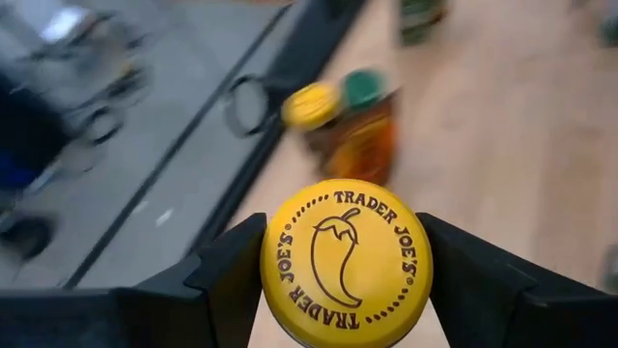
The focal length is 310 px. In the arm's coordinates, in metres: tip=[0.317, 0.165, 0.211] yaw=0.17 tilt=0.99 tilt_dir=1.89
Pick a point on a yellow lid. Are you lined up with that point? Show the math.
Yellow lid: at (346, 267)
Where the gripper would land if lowered vertically: (340, 231)
Offset right in the picture: about 0.003 m
Offset up in the picture: about -0.020 m
Picture right, in the arm's axes = (cos(yaw), sin(yaw)) = (cos(0.17), sin(0.17)) = (0.986, 0.169)
Picture up, in the arm's axes = (-sin(yaw), cos(yaw)) = (-0.169, 0.986)
Move = offset right * picture right + offset up * picture up = 0.003 * (0.986, 0.169) + (-0.020) * (-0.169, 0.986) = (0.006, -0.019) m
Target = tip + move = (0.317, 0.165) + (0.006, -0.019) = (0.323, 0.146) m
Length of the move = sqrt(0.006^2 + (-0.019)^2) = 0.01992 m
Lined up (within 0.02 m)? 0.01992 < 0.02, so yes
